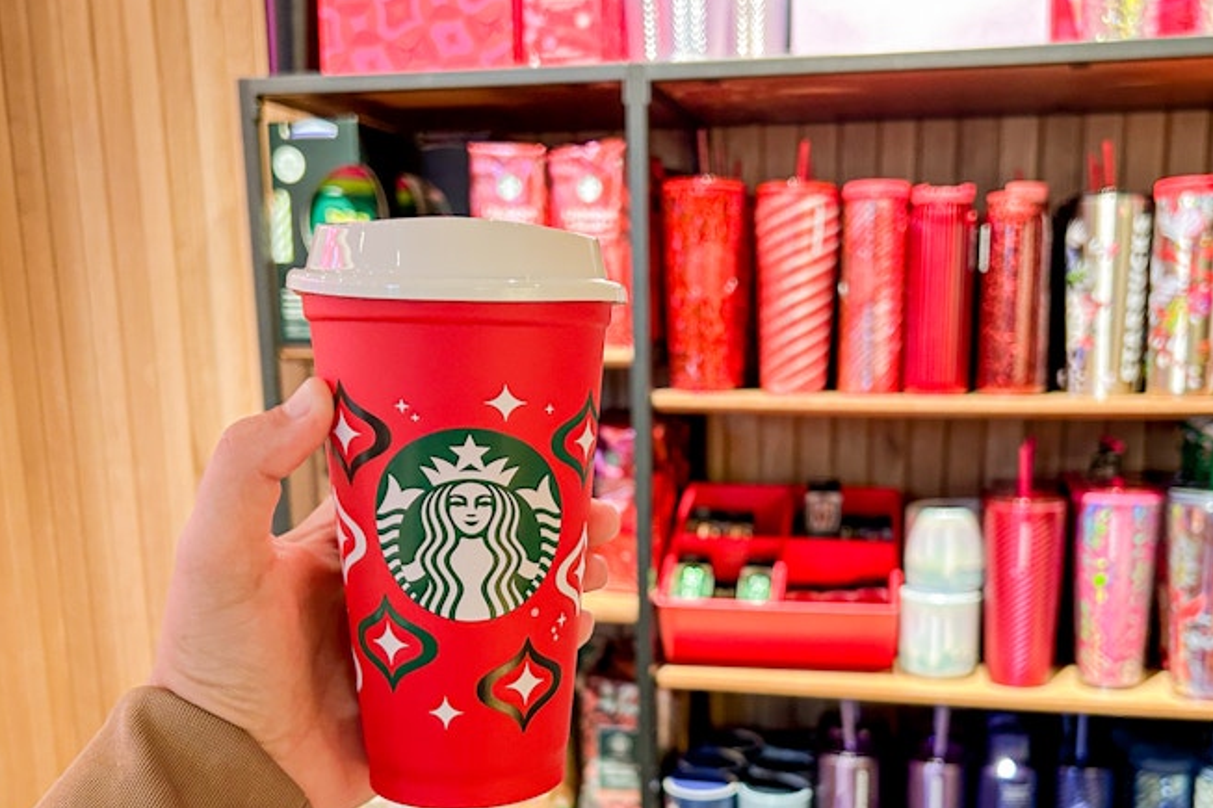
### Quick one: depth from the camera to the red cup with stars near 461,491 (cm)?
45.0 centimetres

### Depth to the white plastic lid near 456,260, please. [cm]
43.7 centimetres

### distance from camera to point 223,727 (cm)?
51.4 centimetres

